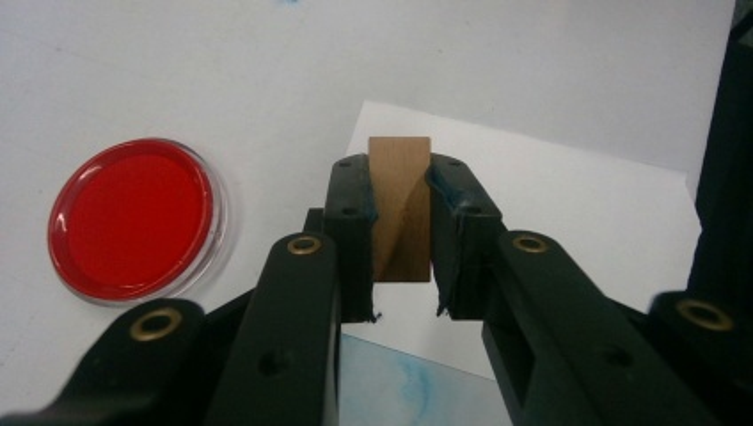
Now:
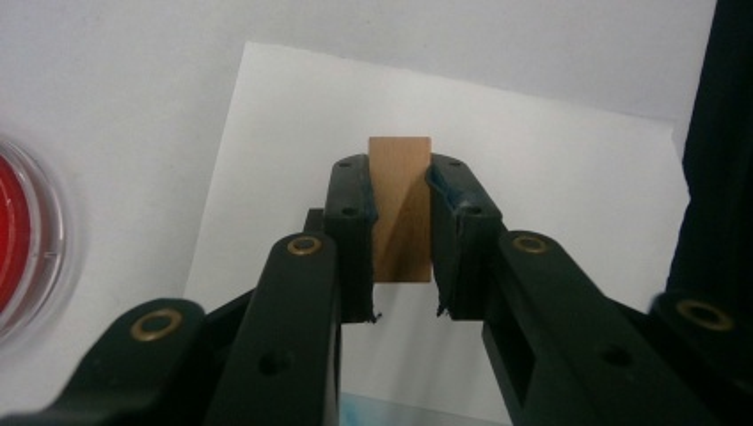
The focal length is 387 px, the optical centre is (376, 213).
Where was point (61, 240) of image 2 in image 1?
[225, 225]
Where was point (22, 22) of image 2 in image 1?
[217, 84]
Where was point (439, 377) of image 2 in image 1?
hidden
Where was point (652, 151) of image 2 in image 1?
[669, 192]
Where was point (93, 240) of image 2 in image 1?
[244, 228]
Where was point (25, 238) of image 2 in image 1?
[209, 220]
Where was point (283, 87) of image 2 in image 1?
[387, 133]
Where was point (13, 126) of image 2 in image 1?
[202, 149]
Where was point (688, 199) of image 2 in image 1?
[700, 229]
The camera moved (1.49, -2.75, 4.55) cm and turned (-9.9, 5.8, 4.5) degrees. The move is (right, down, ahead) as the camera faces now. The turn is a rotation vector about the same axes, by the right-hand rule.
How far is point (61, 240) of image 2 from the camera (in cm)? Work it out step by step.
Match in image 1: (225, 225)
Lens distortion: small
Corrected for the turn = (225, 225) rotated by (9.9, -5.8, -4.5) degrees = (175, 171)
Disparity in x = 175 − 61 = 114 px
Pixels from centre = 175 − 376 = -201 px
Depth = (focal length × move right − pixels from centre × move ahead) / disparity = (387 × 1.49 − (-201) × 4.55) / 114 = (576.63 − (-914.55)) / 114 = 1491.18 / 114 = 13.1 cm
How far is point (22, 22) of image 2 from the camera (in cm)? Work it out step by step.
Match in image 1: (217, 84)
Lens distortion: small
Corrected for the turn = (217, 84) rotated by (9.9, -5.8, -4.5) degrees = (140, 12)
Disparity in x = 140 − 22 = 118 px
Pixels from centre = 140 − 376 = -236 px
Depth = (focal length × move right − pixels from centre × move ahead) / disparity = (387 × 1.49 − (-236) × 4.55) / 118 = (576.63 − (-1073.8)) / 118 = 1650.43 / 118 = 14.0 cm
